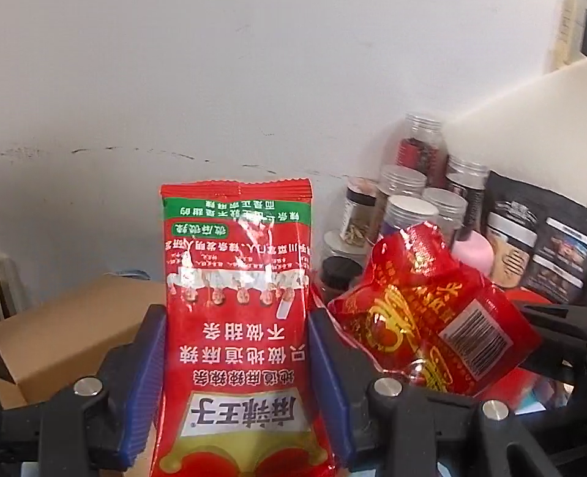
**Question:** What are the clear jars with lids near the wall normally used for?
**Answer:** Storing small items or ingredients

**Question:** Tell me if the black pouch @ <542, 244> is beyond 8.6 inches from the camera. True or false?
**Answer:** True.

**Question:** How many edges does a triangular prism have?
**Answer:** Nine edges

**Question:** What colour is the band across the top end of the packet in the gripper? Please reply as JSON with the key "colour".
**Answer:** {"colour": "green"}

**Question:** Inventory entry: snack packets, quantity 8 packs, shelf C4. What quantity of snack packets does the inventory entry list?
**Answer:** The entry lists 8 packs of snack packets.

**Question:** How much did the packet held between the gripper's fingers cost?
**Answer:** Can't tell from the photo

